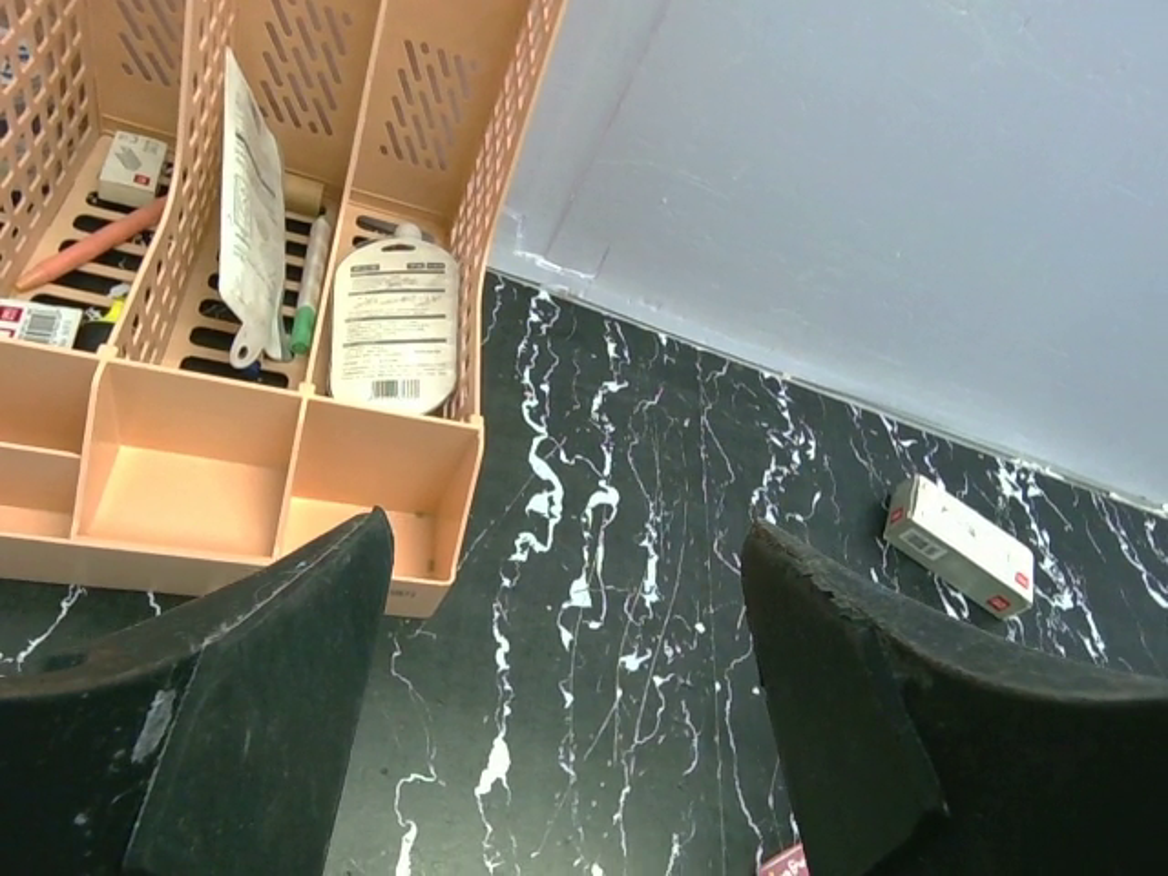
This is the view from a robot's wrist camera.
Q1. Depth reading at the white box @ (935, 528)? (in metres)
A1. It's about 0.533 m away.

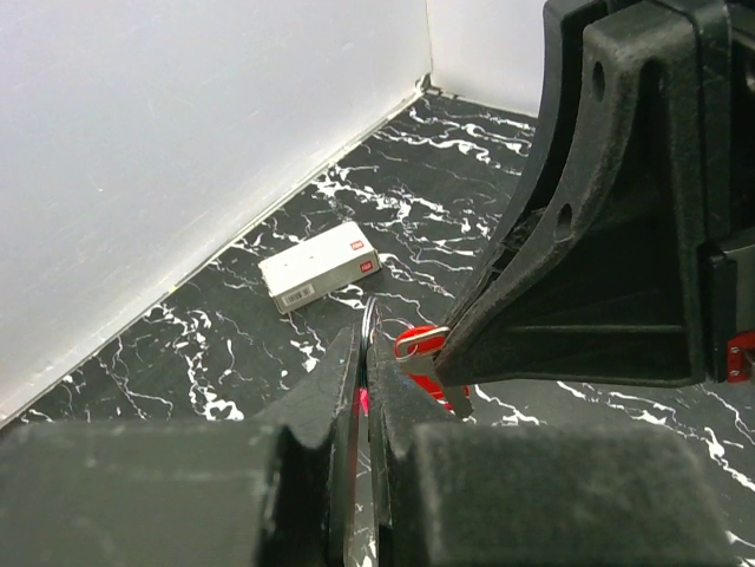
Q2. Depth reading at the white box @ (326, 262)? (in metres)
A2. It's about 0.463 m away.

